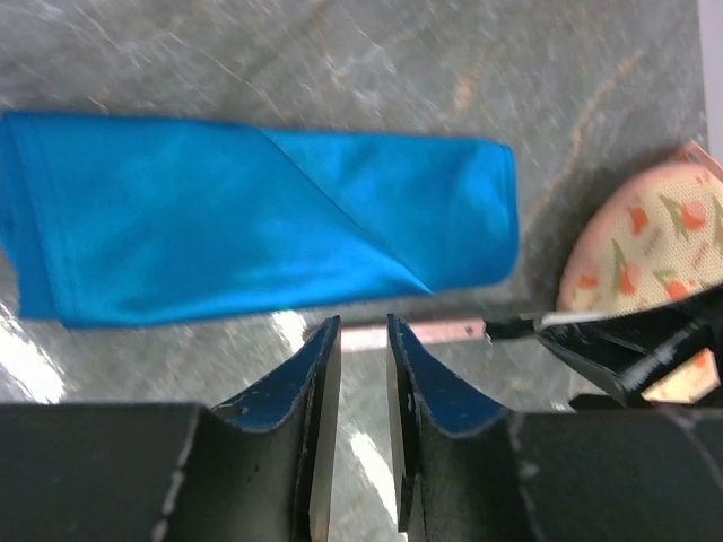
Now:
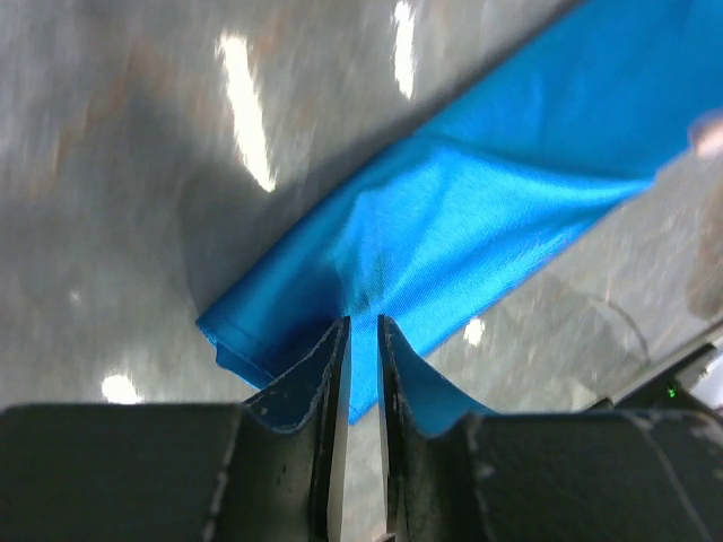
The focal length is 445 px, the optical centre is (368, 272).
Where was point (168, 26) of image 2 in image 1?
out of view
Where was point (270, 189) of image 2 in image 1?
out of view
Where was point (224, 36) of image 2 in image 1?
out of view
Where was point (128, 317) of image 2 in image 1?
out of view
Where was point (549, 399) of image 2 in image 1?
out of view
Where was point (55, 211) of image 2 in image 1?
out of view
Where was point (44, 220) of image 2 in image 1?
out of view
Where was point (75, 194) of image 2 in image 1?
out of view
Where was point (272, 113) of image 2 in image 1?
out of view
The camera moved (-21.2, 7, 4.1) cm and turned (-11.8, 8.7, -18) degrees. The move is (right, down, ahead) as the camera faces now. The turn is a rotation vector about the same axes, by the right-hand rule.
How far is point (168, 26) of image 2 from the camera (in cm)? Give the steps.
Same point in image 1: out of view, so can't triangulate
Estimated depth: about 9.8 cm
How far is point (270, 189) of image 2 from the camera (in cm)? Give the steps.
Same point in image 1: out of view, so can't triangulate
Estimated depth: about 13.1 cm
